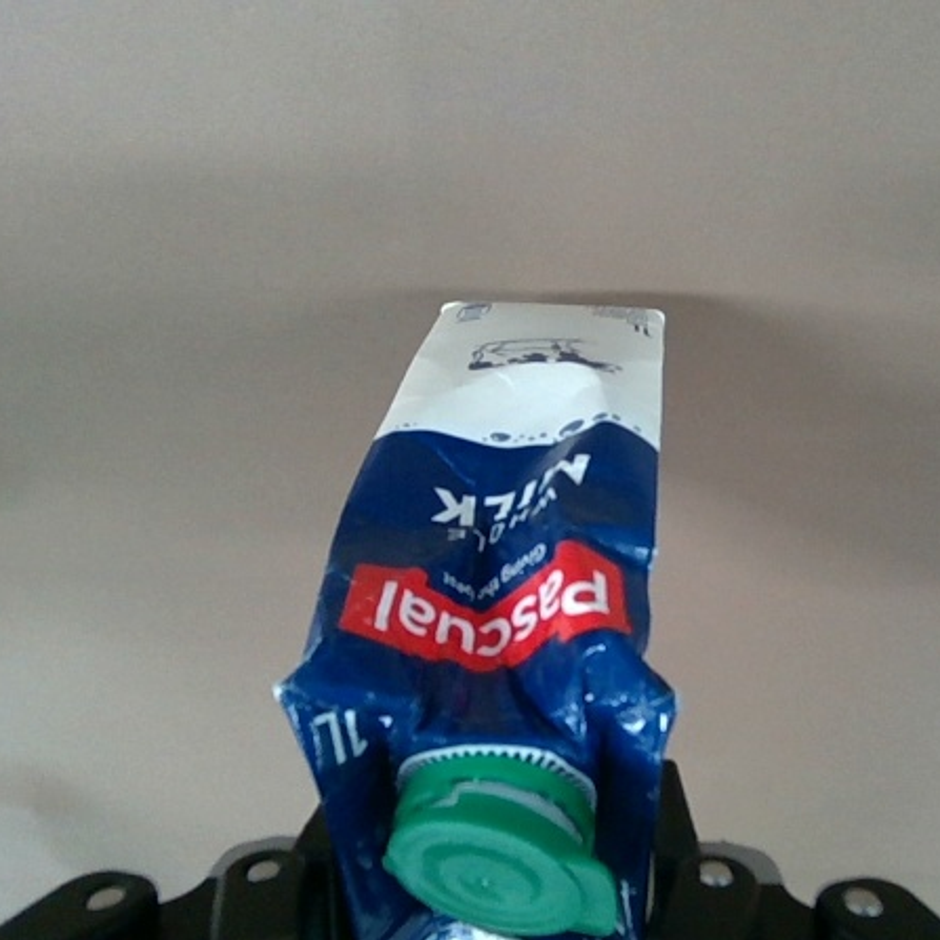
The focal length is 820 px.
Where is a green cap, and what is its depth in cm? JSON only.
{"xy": [493, 831], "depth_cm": 11.5}
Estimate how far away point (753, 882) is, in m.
0.114
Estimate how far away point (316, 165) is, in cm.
32.2
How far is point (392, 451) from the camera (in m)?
0.177
